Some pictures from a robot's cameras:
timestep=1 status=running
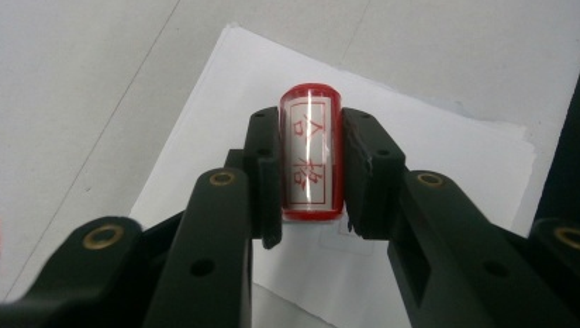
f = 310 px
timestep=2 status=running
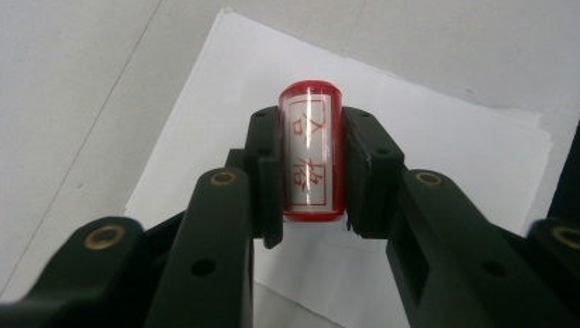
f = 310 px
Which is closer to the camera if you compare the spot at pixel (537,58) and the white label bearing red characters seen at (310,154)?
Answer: white label bearing red characters seen at (310,154)
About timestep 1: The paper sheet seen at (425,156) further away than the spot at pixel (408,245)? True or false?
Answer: True.
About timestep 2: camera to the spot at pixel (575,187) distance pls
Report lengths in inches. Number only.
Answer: 5.1
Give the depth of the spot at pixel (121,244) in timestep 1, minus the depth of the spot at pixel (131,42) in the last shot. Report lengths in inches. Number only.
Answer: -3.4
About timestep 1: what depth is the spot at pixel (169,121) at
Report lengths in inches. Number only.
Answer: 5.8
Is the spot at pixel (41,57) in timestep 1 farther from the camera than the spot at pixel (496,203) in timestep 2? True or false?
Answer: True.
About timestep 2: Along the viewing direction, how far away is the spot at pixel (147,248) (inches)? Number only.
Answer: 2.6
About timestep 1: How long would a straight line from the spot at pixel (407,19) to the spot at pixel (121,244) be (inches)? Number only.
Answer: 6.3
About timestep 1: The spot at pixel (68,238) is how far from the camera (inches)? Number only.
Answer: 2.4
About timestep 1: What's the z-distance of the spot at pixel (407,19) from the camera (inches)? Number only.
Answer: 6.1
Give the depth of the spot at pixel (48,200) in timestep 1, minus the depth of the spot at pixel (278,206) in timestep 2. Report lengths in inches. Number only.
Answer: 2.2
